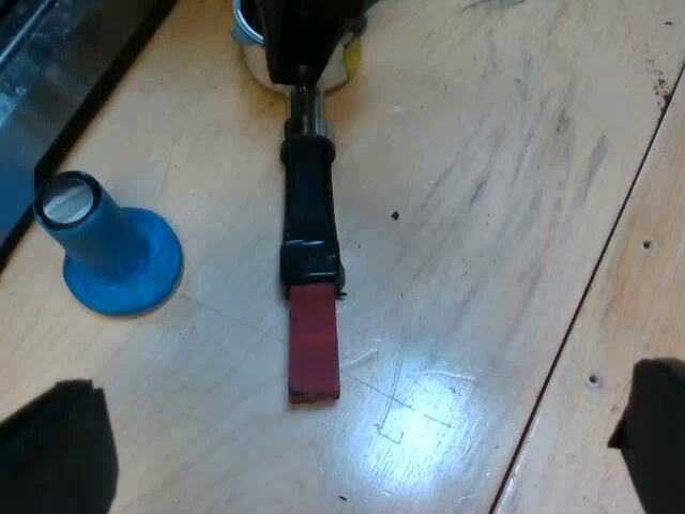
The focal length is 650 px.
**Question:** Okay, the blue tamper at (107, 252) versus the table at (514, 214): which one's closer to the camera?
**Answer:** The blue tamper.

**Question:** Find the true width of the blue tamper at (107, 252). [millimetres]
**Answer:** 46 mm.

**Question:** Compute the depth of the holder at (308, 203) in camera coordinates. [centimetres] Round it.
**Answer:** 28 cm.

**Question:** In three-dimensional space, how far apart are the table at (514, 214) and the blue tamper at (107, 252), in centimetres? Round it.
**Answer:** 18 cm.

